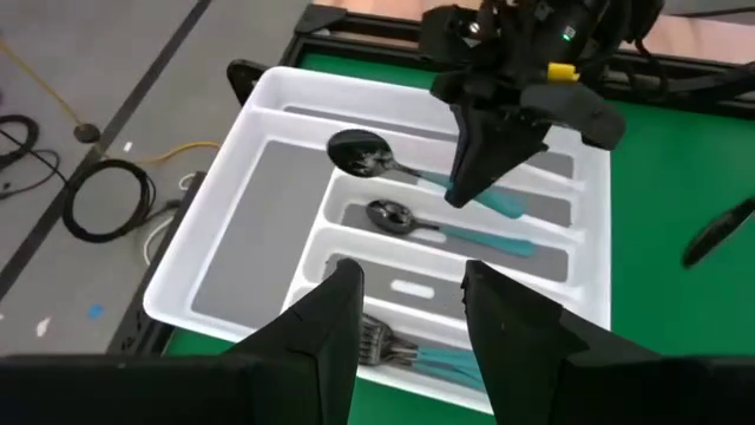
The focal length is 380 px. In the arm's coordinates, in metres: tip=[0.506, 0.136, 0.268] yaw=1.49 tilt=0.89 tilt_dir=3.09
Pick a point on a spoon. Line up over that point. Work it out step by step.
Spoon: at (389, 214)
Spot straight below the gripper: (407, 384)
Gap right in the picture: about -0.012 m
Gap up in the picture: about 0.162 m
Picture right, in the arm's axes = (cos(yaw), sin(yaw)) = (cos(1.49), sin(1.49)) = (0.081, 0.997)
Picture up, in the arm's axes = (-sin(yaw), cos(yaw)) = (-0.997, 0.081)
Move = gap right * picture right + gap up * picture up = -0.012 * (0.081, 0.997) + 0.162 * (-0.997, 0.081) = (-0.162, 0.001) m
Target = tip + move = (0.506, 0.136) + (-0.162, 0.001) = (0.344, 0.137) m
Length of the move = sqrt((-0.162)^2 + 0.001^2) = 0.162 m
Lined up already (within 0.02 m)? 0.162 >= 0.02, so no
